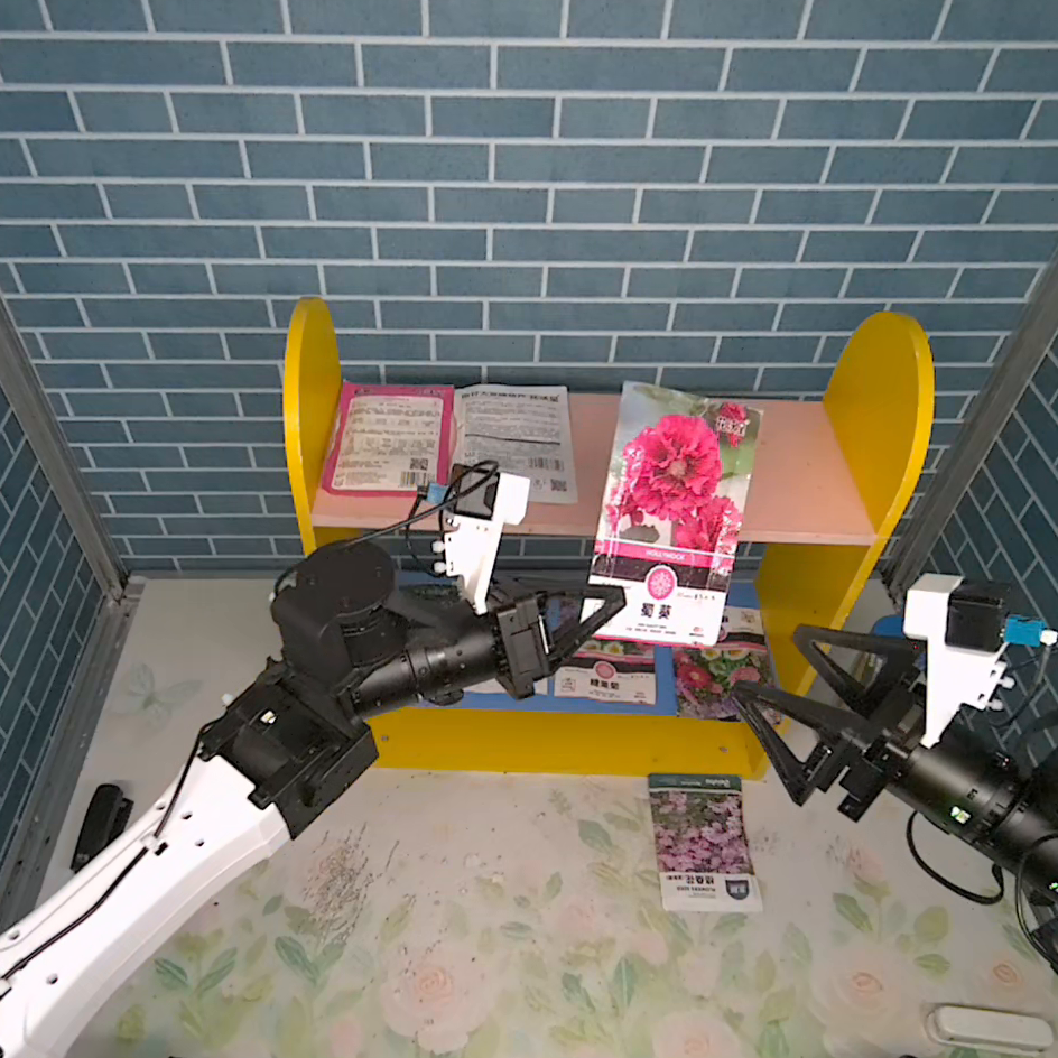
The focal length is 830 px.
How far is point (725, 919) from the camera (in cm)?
90.7
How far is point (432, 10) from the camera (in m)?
0.735
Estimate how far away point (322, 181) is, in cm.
84.8
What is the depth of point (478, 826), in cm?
97.9
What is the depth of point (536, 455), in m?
0.763
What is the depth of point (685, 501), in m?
0.576
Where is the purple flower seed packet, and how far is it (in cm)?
(705, 860), 94.1 cm
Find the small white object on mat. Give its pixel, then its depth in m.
(971, 1026), 0.801 m
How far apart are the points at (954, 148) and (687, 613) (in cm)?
62.3
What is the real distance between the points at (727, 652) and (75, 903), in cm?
73.7
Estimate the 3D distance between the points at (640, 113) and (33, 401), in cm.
76.7
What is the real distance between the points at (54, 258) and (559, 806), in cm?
84.1
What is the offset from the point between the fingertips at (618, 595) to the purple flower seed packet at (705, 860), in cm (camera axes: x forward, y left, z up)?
36.7, -16.2, -27.8
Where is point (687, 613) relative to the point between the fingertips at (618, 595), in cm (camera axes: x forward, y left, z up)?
2.1, -5.4, -1.2
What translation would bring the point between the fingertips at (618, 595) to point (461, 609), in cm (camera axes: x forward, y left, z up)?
-3.6, 10.8, -1.1
